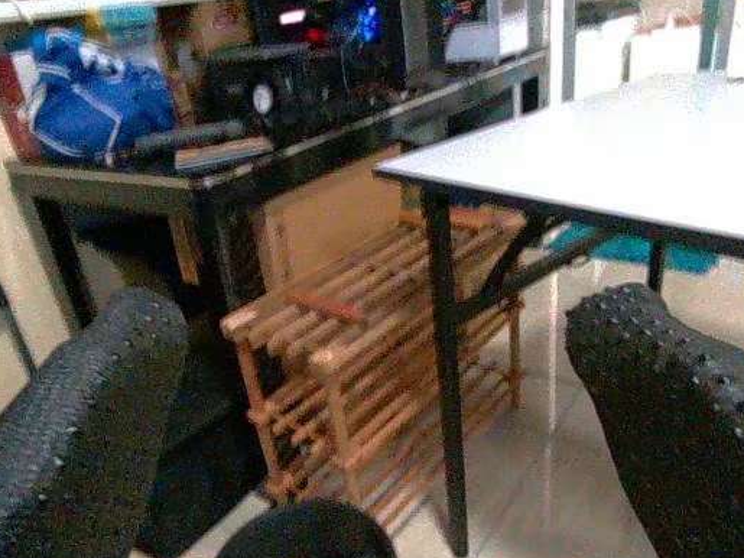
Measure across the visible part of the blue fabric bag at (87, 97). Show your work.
Actual size: about 25.4 cm
Opposite edges: (34, 95), (171, 101)
Size in pixels = sqrt((171 - 34)^2 + (101 - 95)^2) = 137 px
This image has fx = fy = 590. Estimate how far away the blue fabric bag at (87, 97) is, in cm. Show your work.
Distance = focal length * actual size / size in pixels = 590 * 25.4 / 137 = 109.4 cm
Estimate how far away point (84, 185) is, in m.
1.03
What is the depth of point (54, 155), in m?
1.14
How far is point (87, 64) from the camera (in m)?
1.11
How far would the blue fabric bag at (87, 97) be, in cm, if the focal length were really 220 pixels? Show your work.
Distance = focal length * actual size / size in pixels = 220 * 25.4 / 137 = 40.8 cm
